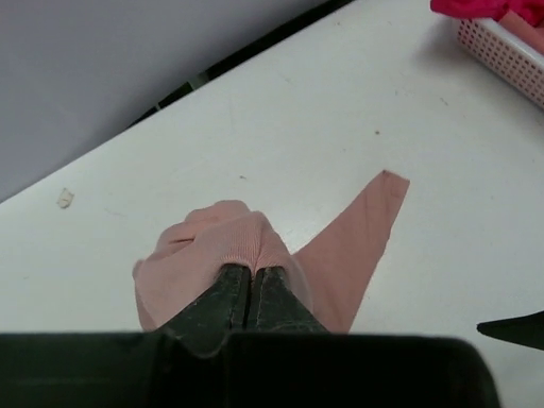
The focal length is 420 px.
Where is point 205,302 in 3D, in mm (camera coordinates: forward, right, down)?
(96, -15, 23)

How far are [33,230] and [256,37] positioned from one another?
0.460 meters

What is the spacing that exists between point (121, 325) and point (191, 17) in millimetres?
434

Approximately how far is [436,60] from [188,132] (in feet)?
1.302

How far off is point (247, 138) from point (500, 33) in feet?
1.185

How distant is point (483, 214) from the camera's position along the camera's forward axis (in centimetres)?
56.0

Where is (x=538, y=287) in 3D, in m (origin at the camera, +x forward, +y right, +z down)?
(0.523, 0.339, 0.106)

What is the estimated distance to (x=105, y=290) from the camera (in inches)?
22.41

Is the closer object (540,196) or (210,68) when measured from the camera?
(540,196)

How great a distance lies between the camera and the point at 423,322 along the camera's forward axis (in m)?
0.521

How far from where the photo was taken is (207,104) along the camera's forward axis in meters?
0.654

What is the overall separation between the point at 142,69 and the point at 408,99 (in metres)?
0.394

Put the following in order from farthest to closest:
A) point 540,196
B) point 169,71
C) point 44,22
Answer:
point 169,71, point 540,196, point 44,22

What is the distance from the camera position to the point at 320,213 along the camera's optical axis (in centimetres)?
58.0

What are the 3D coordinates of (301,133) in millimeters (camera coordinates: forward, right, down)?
(624, 43, -105)

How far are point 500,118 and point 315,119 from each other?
0.269 meters

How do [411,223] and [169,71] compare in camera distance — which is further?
[169,71]

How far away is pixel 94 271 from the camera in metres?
0.579

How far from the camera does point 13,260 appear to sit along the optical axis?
59.5cm

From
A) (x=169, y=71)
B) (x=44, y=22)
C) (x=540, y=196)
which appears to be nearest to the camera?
(x=44, y=22)

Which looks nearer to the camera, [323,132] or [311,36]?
[323,132]

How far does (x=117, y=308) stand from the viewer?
56.0cm

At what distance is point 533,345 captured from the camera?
311 millimetres
